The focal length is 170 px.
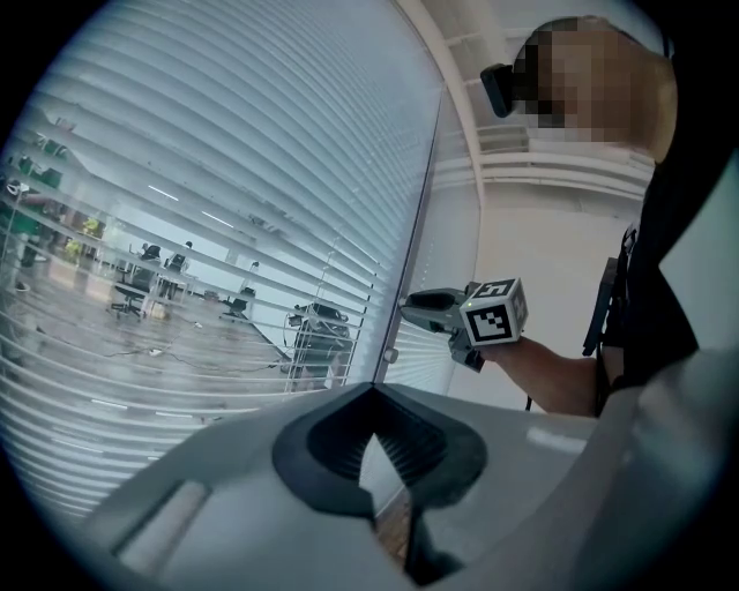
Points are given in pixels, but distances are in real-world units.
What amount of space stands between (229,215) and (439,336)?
798 millimetres

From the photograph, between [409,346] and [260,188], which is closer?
[260,188]

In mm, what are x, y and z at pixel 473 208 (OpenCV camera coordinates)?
(816, -696, 1195)

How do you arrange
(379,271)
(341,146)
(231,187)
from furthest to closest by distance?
1. (379,271)
2. (341,146)
3. (231,187)

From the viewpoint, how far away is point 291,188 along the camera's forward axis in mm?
188

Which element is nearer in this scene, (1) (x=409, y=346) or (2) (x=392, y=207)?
(2) (x=392, y=207)

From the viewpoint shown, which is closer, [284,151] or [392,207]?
[284,151]

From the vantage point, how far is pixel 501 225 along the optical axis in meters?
1.464

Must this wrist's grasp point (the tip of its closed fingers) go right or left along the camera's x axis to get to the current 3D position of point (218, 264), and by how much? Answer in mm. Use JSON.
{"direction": "left", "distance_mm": 162}

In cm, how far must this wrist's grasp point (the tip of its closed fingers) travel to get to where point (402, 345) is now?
37.9

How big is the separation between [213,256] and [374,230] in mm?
262

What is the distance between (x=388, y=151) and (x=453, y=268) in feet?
2.094

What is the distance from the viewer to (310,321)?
0.801 feet

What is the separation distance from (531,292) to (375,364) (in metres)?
1.687

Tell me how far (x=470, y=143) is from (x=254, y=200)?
166.3 cm

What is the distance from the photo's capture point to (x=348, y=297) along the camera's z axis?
29.3cm

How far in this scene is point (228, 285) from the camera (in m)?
0.153

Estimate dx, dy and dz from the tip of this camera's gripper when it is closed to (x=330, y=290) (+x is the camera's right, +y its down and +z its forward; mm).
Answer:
(-71, -61, 155)

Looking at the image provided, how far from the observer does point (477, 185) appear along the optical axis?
1238 mm

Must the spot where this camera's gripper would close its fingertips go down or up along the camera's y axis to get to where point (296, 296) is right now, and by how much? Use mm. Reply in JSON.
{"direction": "up", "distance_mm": 52}

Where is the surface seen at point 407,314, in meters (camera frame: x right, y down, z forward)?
(0.074, 0.041, 0.361)

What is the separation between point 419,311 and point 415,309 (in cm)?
1.0

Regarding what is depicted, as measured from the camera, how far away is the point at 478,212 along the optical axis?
140.1 centimetres

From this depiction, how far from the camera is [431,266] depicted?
1.907ft

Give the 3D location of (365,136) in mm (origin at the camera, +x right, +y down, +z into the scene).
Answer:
(-12, -302, 264)

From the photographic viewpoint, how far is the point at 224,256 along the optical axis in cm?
14.6

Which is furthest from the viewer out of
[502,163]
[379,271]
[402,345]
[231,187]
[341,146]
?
[502,163]
